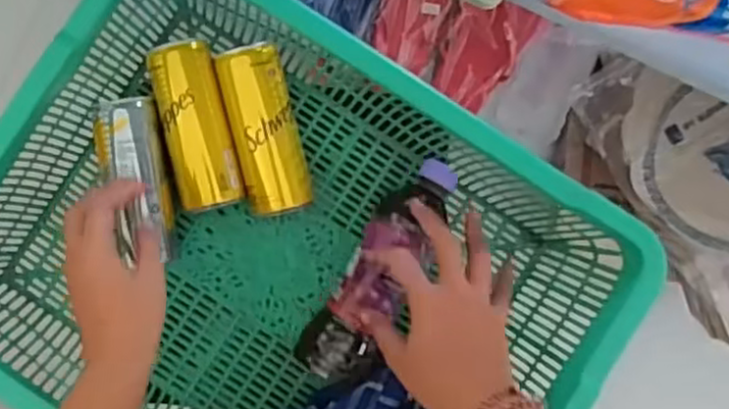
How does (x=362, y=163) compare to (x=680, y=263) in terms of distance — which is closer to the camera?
(x=362, y=163)

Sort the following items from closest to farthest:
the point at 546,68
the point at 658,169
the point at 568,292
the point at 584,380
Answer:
the point at 584,380
the point at 568,292
the point at 658,169
the point at 546,68

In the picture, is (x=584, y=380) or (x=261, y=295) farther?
(x=261, y=295)

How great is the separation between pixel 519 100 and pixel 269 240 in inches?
21.51

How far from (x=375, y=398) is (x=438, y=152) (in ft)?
0.641

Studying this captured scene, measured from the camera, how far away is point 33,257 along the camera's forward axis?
58.4 centimetres

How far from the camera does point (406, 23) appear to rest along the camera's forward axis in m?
0.903

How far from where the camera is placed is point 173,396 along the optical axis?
23.70 inches

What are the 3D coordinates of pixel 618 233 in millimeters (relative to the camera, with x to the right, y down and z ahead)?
(171, 18, 533)

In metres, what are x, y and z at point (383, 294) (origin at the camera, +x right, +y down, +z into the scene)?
(0.012, 0.068, 0.576)

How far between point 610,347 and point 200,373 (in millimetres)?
313

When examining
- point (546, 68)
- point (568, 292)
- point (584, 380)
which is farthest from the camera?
point (546, 68)

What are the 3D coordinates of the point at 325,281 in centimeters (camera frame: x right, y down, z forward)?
(-3.4, 6.4, 61.7)

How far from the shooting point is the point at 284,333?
2.019ft

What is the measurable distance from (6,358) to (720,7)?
601 millimetres

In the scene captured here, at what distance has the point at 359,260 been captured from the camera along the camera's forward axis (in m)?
0.578

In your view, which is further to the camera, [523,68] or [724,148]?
[523,68]

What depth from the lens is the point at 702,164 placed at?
35.03 inches

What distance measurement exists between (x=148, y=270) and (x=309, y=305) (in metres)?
0.180

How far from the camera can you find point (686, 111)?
0.883 meters

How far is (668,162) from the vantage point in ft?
2.909

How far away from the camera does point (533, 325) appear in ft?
1.986

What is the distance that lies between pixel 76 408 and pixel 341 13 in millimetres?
629
